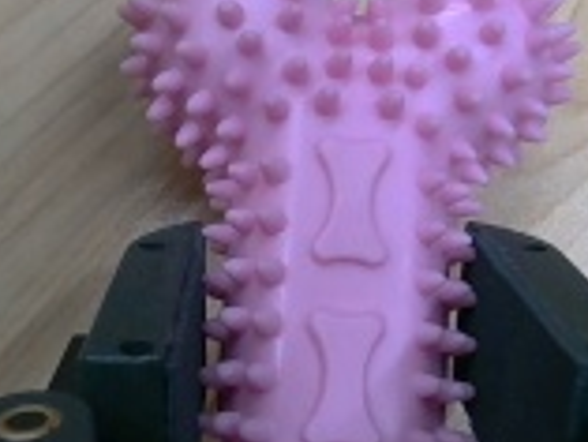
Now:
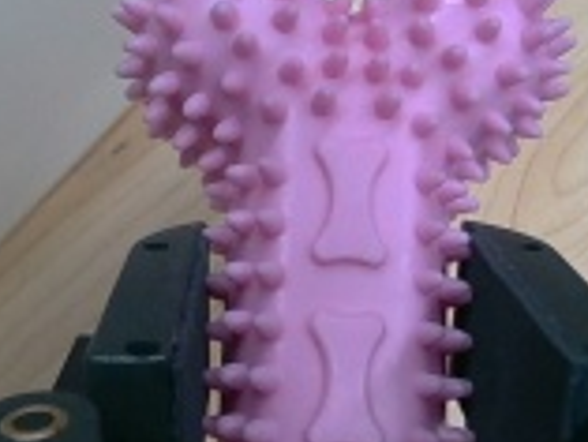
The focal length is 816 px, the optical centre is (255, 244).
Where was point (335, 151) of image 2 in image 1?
moved
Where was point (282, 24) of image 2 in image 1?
moved
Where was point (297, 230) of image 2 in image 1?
moved
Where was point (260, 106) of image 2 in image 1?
moved
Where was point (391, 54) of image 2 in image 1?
moved
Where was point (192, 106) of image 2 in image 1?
moved
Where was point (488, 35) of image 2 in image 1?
moved
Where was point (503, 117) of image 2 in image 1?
moved
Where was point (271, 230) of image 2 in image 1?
moved
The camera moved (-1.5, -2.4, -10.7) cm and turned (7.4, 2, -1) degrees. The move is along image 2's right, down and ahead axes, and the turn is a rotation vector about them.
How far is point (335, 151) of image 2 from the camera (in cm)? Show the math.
Match in image 1: it moved, so can't triangulate
Depth ~ 8.0 cm
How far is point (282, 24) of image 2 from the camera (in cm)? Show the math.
Match in image 1: it moved, so can't triangulate
Depth ~ 8.1 cm
